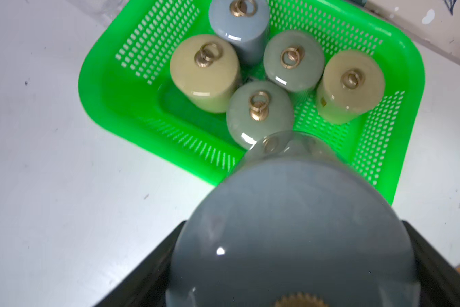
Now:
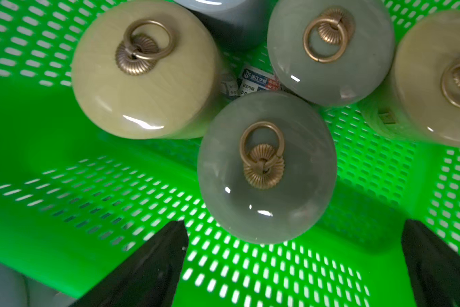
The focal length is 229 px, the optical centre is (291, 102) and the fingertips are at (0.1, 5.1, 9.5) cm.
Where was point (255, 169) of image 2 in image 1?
[255, 111]
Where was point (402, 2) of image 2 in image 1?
[335, 45]
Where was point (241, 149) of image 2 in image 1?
[249, 102]
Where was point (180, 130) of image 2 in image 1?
[218, 96]
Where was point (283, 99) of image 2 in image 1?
[269, 83]
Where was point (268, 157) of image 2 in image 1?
[261, 106]
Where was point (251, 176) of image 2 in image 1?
[253, 114]
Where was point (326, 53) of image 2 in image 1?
[290, 63]
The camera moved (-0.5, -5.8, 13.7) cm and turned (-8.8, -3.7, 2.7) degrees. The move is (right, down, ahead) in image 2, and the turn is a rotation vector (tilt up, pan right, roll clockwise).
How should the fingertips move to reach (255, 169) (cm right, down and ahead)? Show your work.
Same point in image 1: (255, 111)
Lens distortion: small
Without the rotation = (255, 111) rotated by (8.8, 3.7, -2.7) degrees = (270, 77)
Shift in y = 77 - 169 = -92 px
Pixels from centre = 77 - 102 = -25 px
Depth = (focal length · move down - pixels from centre · move ahead) / shift = (229 · (-5.8) - (-25) · 13.7) / (-92) = (-1328.2 - (-342.5)) / (-92) = -985.7 / (-92) = 10.7 cm
Right of the camera ≈ -1.7 cm
Down from the camera ≈ 2.9 cm
Offset = (right, down, depth) - fingertips = (-1.7, 2.9, 10.7) - (0.1, 5.1, 9.5) = (-1.8, -2.2, 1.2) cm
If I closed now, would that point be between the fingertips? no
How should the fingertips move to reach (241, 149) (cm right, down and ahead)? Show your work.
Same point in image 1: (249, 102)
Lens distortion: small
Without the rotation = (249, 102) rotated by (8.8, 3.7, -2.7) degrees = (263, 68)
Shift in y = 68 - 149 = -81 px
Pixels from centre = 68 - 102 = -34 px
Depth = (focal length · move down - pixels from centre · move ahead) / shift = (229 · (-5.8) - (-34) · 13.7) / (-81) = (-1328.2 - (-465.8)) / (-81) = -862.4 / (-81) = 10.6 cm
Right of the camera ≈ -2.3 cm
Down from the camera ≈ 2.0 cm
Offset = (right, down, depth) - fingertips = (-2.3, 2.0, 10.6) - (0.1, 5.1, 9.5) = (-2.4, -3.1, 1.1) cm
If I closed now, would that point be between the fingertips? no
